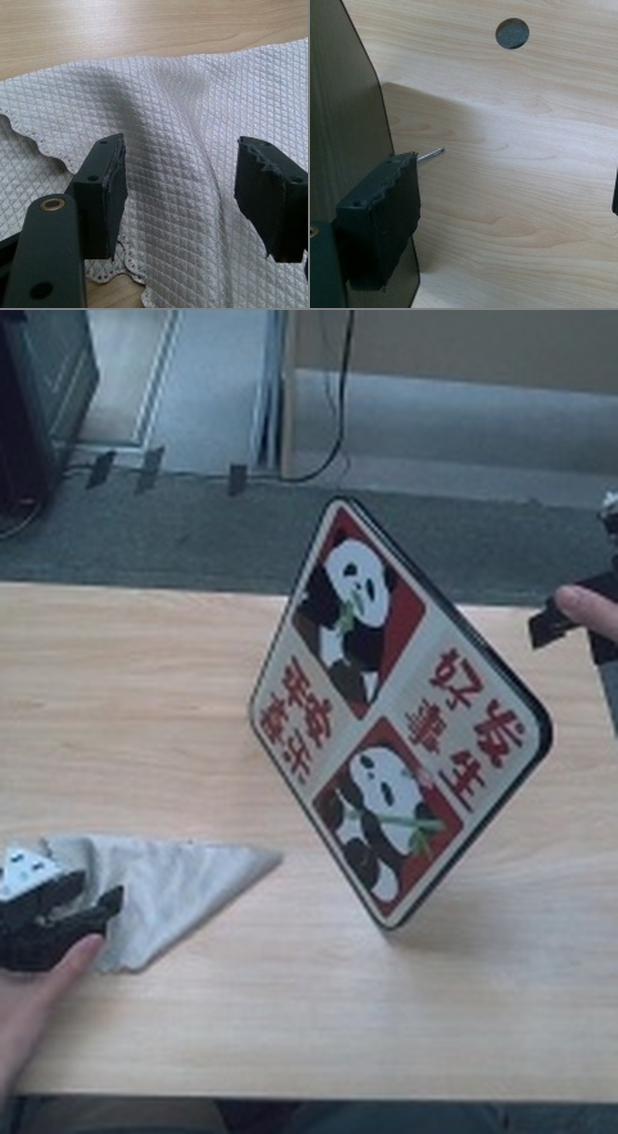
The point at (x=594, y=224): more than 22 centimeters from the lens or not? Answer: Yes
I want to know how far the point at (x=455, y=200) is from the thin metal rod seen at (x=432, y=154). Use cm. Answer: 7.4 centimeters
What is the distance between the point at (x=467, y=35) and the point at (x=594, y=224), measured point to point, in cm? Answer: 32.3 centimeters
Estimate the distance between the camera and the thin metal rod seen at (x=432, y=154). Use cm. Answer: 40.4 centimeters
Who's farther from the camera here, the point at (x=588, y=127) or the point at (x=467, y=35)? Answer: The point at (x=467, y=35)
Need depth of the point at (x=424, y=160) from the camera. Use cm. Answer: 40.7 centimeters
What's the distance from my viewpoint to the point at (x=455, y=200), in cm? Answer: 38.7 centimeters
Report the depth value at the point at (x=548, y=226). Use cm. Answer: 35.2 centimeters
